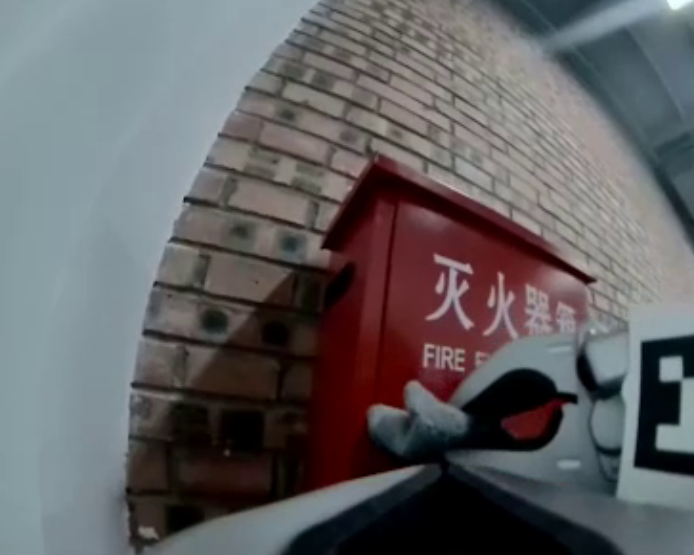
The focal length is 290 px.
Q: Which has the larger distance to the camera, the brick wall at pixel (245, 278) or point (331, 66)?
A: Point (331, 66)
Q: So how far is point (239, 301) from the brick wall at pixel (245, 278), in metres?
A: 0.031 metres
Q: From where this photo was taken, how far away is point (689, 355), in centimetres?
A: 5.3 centimetres
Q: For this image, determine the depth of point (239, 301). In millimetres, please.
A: 373 millimetres
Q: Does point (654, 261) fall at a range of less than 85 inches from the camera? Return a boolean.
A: True
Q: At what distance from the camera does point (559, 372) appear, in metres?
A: 0.123 metres
